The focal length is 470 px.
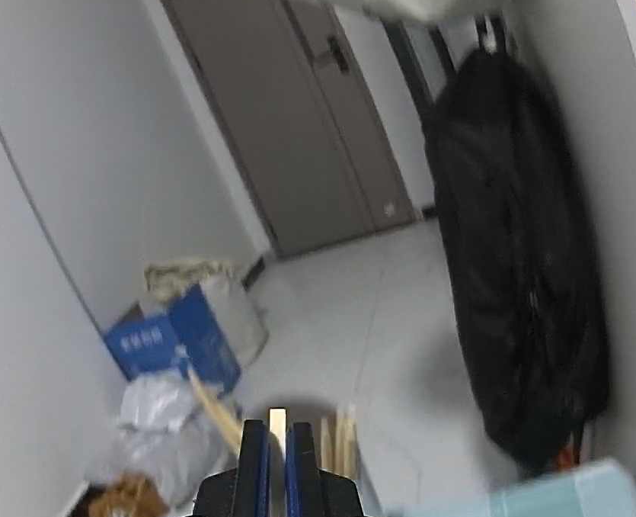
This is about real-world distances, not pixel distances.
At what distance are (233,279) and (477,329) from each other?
1.287 m

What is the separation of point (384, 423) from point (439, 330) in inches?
16.65

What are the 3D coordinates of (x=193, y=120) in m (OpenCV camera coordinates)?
(-0.664, -0.766, 2.443)

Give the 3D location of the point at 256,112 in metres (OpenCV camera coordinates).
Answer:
(-0.325, -0.804, 2.479)

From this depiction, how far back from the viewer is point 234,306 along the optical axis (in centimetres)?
163.5

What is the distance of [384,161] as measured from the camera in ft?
8.039

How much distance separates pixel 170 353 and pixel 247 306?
0.419 m

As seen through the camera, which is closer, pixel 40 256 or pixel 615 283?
pixel 615 283

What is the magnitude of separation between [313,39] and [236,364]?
1673mm

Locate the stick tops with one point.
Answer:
(341,431)

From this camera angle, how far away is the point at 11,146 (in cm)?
122.8

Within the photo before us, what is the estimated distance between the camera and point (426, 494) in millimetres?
843

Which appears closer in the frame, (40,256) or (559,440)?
(559,440)

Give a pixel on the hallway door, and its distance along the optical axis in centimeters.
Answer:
(289, 113), 244.6 centimeters

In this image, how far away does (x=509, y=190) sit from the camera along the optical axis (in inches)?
14.96

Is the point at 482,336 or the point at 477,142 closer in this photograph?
the point at 477,142

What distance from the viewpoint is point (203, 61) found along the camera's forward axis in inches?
95.05

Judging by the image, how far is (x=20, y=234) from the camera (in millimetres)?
1191

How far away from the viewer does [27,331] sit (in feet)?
3.688
